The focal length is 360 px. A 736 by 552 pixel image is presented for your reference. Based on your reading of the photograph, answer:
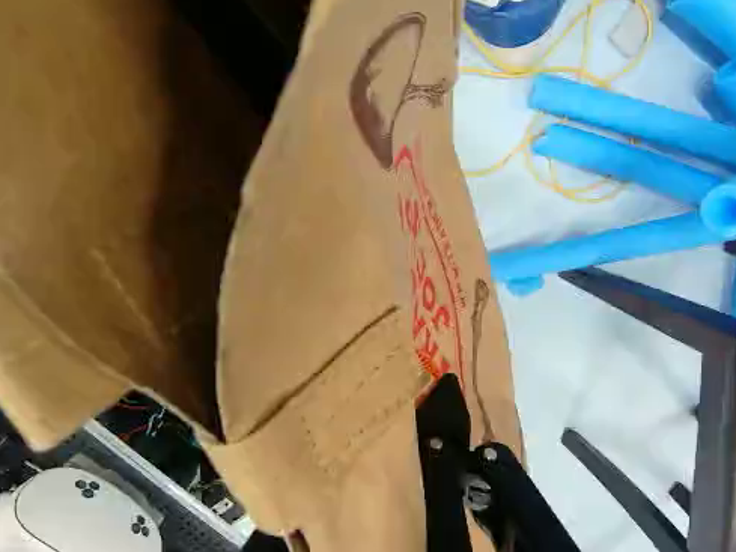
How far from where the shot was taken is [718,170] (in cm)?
60.5

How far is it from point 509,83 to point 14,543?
883mm

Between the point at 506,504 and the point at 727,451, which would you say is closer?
the point at 506,504

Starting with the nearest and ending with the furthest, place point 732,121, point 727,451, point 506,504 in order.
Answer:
point 506,504, point 727,451, point 732,121

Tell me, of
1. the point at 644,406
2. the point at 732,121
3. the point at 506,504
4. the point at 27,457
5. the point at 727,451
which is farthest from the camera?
the point at 644,406

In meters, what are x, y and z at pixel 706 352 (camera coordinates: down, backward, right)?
(0.086, -0.356, 0.382)

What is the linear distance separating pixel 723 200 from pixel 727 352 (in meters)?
0.16

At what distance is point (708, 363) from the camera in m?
0.36

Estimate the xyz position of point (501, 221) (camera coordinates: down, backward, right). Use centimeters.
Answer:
(-10.7, -69.8, 26.7)

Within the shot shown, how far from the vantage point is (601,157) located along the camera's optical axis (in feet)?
1.99

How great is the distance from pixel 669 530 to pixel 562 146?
667mm

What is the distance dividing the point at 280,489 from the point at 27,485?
0.46 m

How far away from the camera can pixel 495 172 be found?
67.7 centimetres

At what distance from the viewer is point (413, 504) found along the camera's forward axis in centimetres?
8.5

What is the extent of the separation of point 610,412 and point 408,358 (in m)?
0.96

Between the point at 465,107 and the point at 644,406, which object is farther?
the point at 644,406

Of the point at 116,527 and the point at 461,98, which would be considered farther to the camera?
the point at 461,98

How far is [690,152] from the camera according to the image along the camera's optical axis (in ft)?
1.87

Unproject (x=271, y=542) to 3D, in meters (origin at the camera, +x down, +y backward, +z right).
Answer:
(0.071, -0.093, -0.026)

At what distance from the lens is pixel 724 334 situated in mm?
330

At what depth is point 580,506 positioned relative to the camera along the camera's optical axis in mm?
855

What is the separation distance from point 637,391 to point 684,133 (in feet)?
1.90

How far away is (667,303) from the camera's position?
42.1 centimetres
